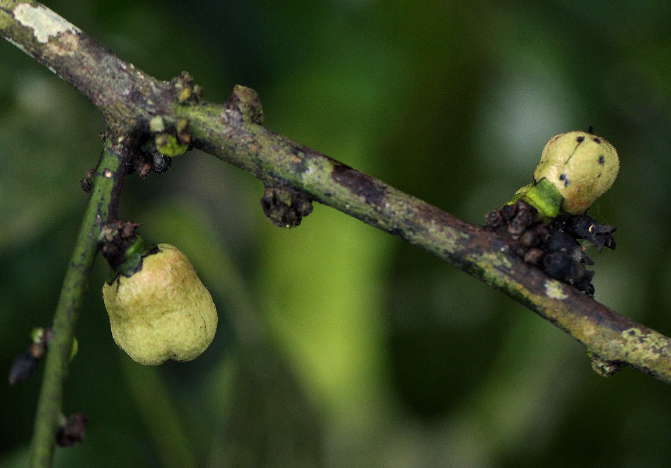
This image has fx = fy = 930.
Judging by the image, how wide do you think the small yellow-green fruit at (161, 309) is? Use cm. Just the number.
1.2
